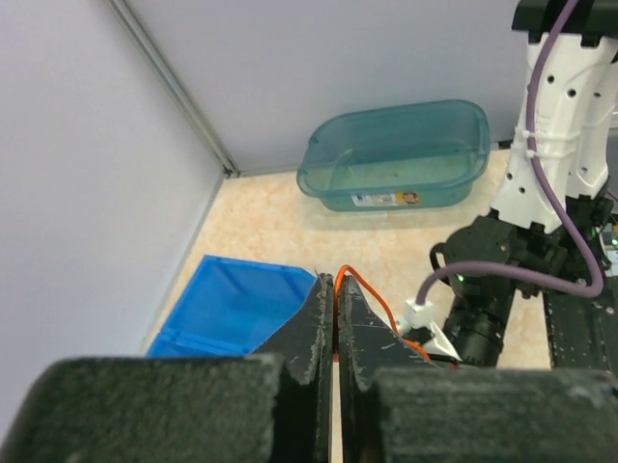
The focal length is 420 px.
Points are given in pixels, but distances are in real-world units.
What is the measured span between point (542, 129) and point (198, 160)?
2.763 ft

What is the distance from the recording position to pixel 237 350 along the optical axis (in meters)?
0.61

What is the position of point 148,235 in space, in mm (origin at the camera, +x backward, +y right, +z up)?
(-891, -333, -9)

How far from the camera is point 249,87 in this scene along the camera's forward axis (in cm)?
92.9

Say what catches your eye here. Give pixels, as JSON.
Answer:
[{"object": "orange cable", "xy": [375, 294]}]

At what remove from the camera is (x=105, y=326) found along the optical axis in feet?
2.59

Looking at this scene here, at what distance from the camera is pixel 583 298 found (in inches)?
22.51

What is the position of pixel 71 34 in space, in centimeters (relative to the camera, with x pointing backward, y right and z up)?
(-75.0, -41.3, 34.5)

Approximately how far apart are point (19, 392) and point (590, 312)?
84.6 cm

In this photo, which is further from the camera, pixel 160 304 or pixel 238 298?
pixel 160 304

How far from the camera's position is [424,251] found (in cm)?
72.7

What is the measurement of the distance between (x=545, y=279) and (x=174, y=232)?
2.592 ft

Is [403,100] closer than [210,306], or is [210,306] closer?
[210,306]

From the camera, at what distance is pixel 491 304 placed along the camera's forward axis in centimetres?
36.5

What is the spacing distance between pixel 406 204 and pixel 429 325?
46.6 cm

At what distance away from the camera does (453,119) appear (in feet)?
2.74

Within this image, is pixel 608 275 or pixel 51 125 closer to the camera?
pixel 608 275

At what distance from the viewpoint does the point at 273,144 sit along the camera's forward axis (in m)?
1.05
